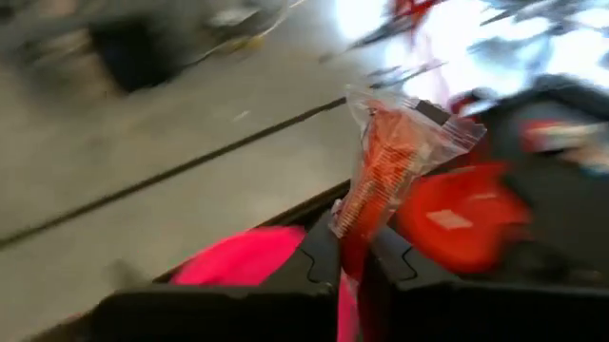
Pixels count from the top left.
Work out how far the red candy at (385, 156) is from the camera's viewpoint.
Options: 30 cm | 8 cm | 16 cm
8 cm

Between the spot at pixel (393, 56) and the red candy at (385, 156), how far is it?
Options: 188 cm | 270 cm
270 cm

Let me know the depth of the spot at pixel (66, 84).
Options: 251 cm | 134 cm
251 cm

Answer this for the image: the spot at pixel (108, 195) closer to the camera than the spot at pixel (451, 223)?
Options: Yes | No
No

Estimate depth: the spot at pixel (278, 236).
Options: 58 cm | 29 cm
29 cm

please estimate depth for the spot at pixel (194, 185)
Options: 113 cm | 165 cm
165 cm

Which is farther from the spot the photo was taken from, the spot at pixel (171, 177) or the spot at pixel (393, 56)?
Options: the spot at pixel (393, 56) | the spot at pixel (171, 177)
the spot at pixel (393, 56)

